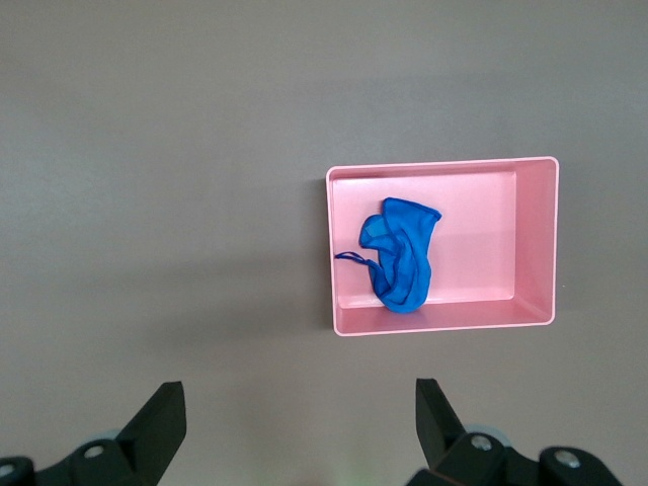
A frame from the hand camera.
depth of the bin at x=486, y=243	652 mm
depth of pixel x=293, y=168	630 mm
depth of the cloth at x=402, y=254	623 mm
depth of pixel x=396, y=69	610 mm
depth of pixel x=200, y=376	675 mm
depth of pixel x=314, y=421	689 mm
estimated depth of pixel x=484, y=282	661 mm
